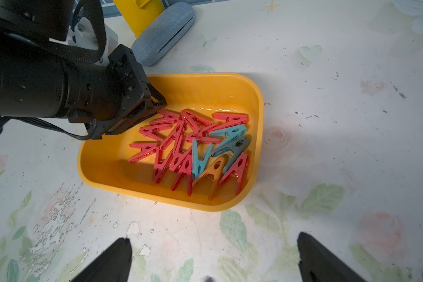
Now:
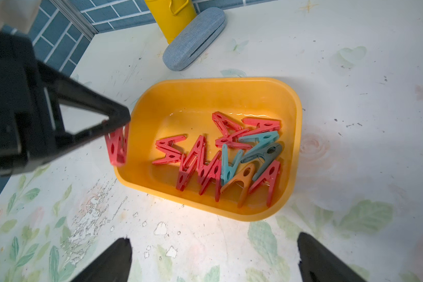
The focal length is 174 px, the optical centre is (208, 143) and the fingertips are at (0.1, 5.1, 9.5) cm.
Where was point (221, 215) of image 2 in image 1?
[193, 208]
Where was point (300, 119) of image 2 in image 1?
[262, 113]
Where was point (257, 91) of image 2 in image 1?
[225, 86]
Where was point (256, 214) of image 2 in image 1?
[224, 204]
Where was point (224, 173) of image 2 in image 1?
[194, 167]
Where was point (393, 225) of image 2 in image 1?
[343, 203]
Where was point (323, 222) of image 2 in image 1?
[286, 207]
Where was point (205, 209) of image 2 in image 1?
[178, 204]
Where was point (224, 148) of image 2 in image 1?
[194, 143]
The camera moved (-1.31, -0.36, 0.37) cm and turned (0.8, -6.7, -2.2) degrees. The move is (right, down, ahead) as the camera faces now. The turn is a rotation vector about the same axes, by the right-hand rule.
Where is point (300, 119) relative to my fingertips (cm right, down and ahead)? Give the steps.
Same point in image 1: (262, 113)
Lens distortion: small
Without the rotation = (262, 113) rotated by (-0.8, 6.7, 2.2) degrees = (286, 117)
Parallax in x = 286 - 300 = -14 px
Pixels from centre = 286 - 208 = 78 px
Depth = (focal length * move right - pixels from centre * move ahead) / parallax = (174 * (-1.31) - 78 * 0.37) / (-14) = (-227.94 - 28.86) / (-14) = -256.8 / (-14) = 18.3 cm
Right of the camera = (x - centre x) * depth / focal length = (300 - 208) * 18.3 / 174 = 9.7 cm
Down from the camera = (y - centre y) * depth / focal length = (119 - 143) * 18.3 / 174 = -2.5 cm
Offset = (right, down, depth) - fingertips = (9.7, -2.5, 18.3) - (0.1, 5.1, 9.5) = (9.6, -7.6, 8.8) cm
Between the fingers? no
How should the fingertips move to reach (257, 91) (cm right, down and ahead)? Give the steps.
Same point in image 1: (225, 86)
Lens distortion: small
Without the rotation = (225, 86) rotated by (-0.8, 6.7, 2.2) degrees = (248, 89)
Parallax in x = 248 - 257 = -9 px, too small to triangulate
Estimated depth ≈ 24.3 cm
Right of the camera ≈ 6.8 cm
Down from the camera ≈ -6.9 cm
Offset = (right, down, depth) - fingertips = (6.8, -6.9, 24.3) - (0.1, 5.1, 9.5) = (6.7, -12.0, 14.8) cm
Between the fingers? no
